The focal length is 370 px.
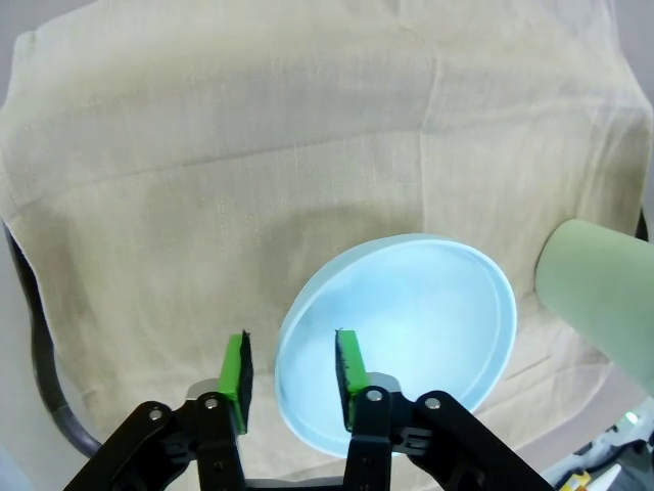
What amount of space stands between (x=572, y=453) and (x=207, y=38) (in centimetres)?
58.1

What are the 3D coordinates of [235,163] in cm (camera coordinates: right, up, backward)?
(-3.8, 4.0, -16.1)

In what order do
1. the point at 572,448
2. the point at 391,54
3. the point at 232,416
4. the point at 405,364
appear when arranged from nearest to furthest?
the point at 232,416 < the point at 391,54 < the point at 405,364 < the point at 572,448

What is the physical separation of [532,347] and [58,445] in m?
0.361

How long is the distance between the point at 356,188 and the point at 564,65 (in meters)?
0.168

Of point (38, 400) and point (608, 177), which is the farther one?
point (608, 177)

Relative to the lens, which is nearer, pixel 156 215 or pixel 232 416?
pixel 232 416

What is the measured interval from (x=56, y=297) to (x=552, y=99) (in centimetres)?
28.8

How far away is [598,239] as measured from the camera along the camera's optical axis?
0.581ft

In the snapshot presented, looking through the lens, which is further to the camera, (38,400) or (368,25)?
(38,400)

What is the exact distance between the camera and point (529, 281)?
0.720ft

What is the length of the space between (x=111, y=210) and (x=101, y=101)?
50 mm

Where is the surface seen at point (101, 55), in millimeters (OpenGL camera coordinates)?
(-99, 90, -132)

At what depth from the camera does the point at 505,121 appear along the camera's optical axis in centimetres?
18.0

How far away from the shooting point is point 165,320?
17.6 centimetres

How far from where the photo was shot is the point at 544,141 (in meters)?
0.190

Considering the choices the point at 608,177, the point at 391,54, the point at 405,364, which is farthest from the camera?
the point at 608,177

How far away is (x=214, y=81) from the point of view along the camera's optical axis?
0.141 m

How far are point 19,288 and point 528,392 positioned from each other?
36.8 centimetres

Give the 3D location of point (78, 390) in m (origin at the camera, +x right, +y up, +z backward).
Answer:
(-0.135, -0.077, -0.168)

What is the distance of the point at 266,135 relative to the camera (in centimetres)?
15.9

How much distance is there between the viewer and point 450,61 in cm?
15.6

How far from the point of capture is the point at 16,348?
16.5cm
